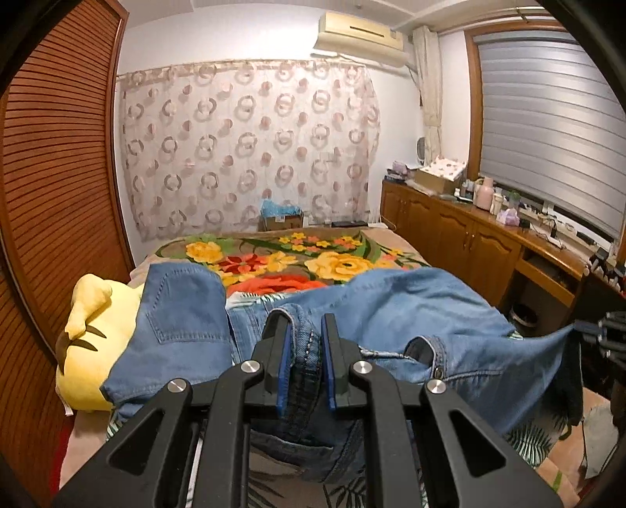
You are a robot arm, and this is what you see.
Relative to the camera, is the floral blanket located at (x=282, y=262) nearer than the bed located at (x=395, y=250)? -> yes
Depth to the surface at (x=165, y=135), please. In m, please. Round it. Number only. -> 1.50
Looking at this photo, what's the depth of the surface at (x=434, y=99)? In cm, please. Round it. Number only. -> 157
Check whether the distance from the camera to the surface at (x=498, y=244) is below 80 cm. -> no
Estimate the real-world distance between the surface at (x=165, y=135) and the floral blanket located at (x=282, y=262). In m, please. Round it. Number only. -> 1.49
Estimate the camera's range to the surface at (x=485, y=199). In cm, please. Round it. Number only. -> 133
